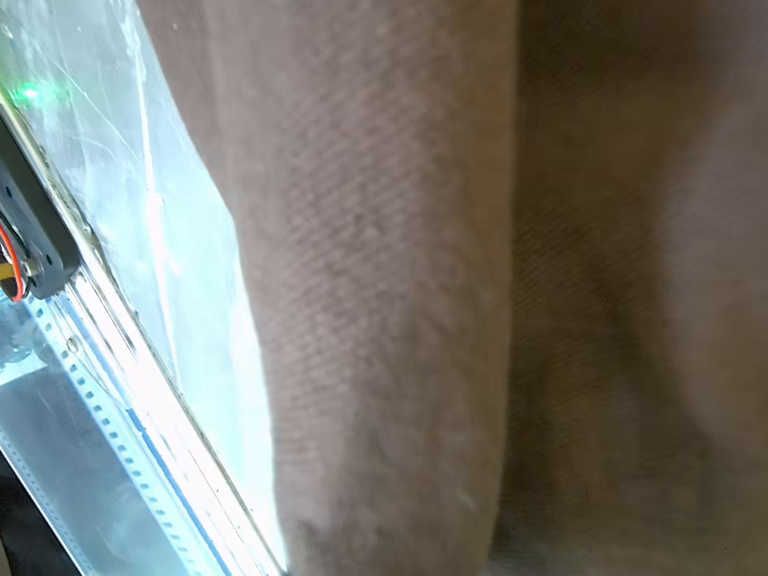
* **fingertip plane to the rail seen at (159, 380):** 12.1 centimeters.
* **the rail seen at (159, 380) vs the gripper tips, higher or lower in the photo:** Higher.
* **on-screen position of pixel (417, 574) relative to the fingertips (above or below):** Below.
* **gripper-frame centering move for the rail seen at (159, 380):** Left by 12.1 centimeters / down by 6.8 centimeters.
